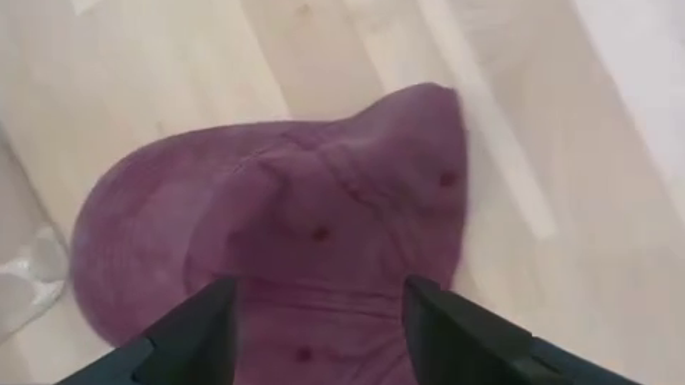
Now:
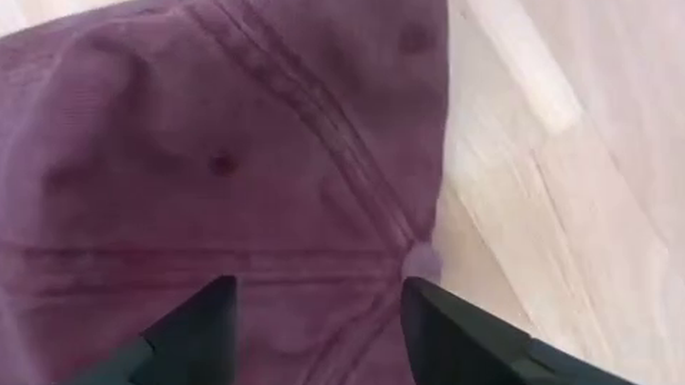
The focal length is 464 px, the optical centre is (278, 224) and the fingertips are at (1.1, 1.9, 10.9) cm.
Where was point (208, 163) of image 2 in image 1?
[311, 234]
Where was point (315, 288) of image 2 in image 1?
[365, 317]
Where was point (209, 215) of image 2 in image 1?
[305, 265]
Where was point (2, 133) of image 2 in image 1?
[195, 201]
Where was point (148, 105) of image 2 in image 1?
[287, 200]
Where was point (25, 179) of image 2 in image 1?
[211, 234]
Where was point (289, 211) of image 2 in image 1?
[358, 267]
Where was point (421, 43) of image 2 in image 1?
[452, 181]
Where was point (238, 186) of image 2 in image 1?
[328, 249]
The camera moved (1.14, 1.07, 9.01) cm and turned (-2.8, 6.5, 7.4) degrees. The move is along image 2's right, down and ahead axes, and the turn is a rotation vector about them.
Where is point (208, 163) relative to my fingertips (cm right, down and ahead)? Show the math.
Same point in image 1: (311, 234)
Lens distortion: small
With the camera's turn undone = (311, 234) rotated by (2.8, -6.5, -7.4) degrees = (258, 210)
Parallax in x = 258 − 208 = 50 px
Pixels from centre = 258 − 278 = -20 px
Depth = (focal length × move right − pixels from centre × move ahead) / parallax = (464 × 1.14 − (-20) × 9.01) / 50 = (528.96 − (-180.2)) / 50 = 709.16 / 50 = 14.2 cm
Right of the camera = (x − centre x) × depth / focal length = (208 − 278) × 14.2 / 464 = -2.1 cm
Down from the camera = (y − centre y) × depth / focal length = (163 − 224) × 14.2 / 464 = -1.9 cm
Offset = (right, down, depth) − fingertips = (-2.1, -1.9, 14.2) − (1.1, 1.9, 10.9) = (-3.2, -3.8, 3.3) cm
Between the fingers? no
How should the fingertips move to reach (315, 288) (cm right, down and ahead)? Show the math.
Same point in image 1: (365, 317)
Lens distortion: small
With the camera's turn undone = (365, 317) rotated by (2.8, -6.5, -7.4) degrees = (321, 284)
Parallax in x = 321 − 315 = 6 px, too small to triangulate
Depth ≈ 15.6 cm
Right of the camera = (x − centre x) × depth / focal length = (315 − 278) × 15.6 / 464 = 1.2 cm
Down from the camera = (y − centre y) × depth / focal length = (288 − 224) × 15.6 / 464 = 2.2 cm
Offset = (right, down, depth) − fingertips = (1.2, 2.2, 15.6) − (1.1, 1.9, 10.9) = (0.1, 0.3, 4.7) cm
Between the fingers? no
